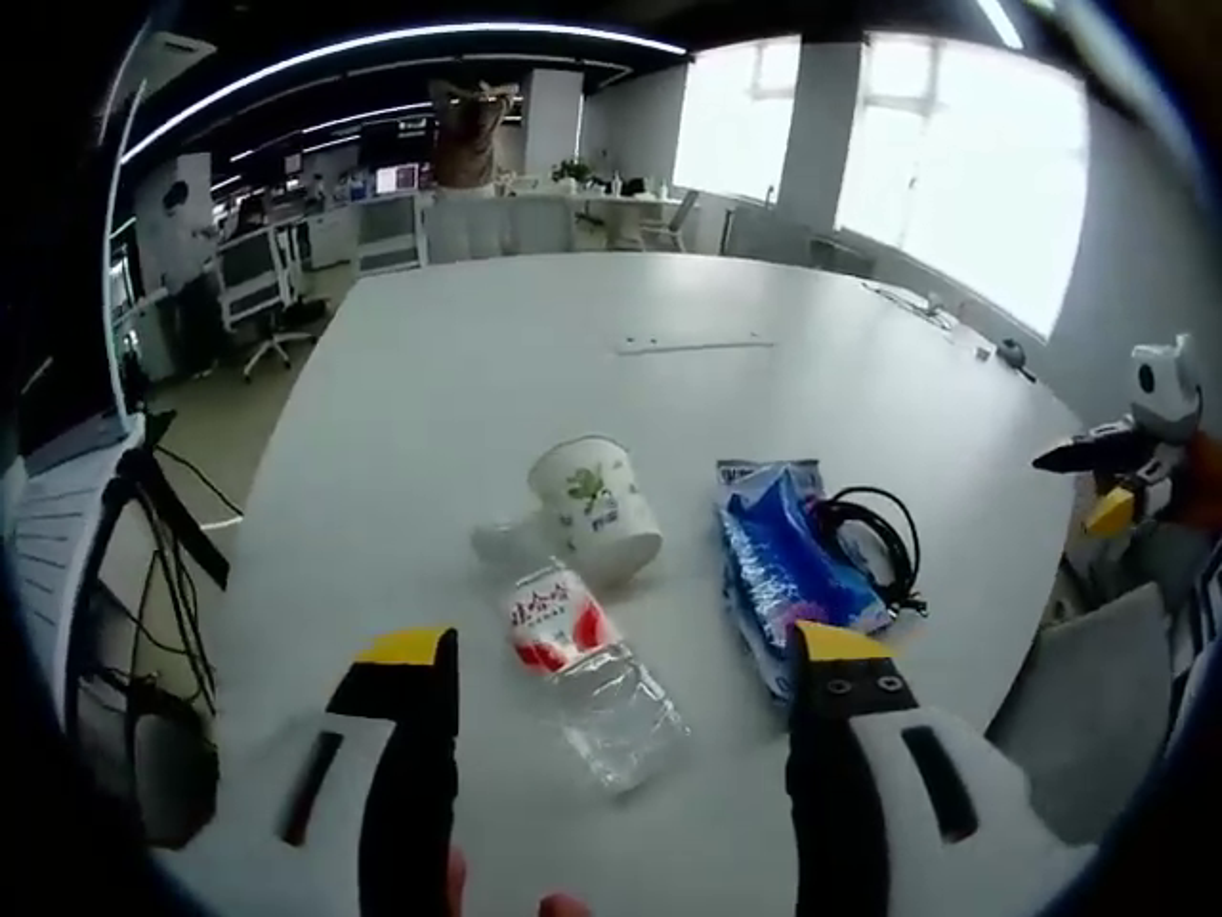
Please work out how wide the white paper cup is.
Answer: approximately 0.060 m
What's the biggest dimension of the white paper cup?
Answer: approximately 0.100 m
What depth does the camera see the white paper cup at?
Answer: approximately 0.253 m
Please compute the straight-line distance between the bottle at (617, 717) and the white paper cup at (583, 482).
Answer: approximately 0.145 m
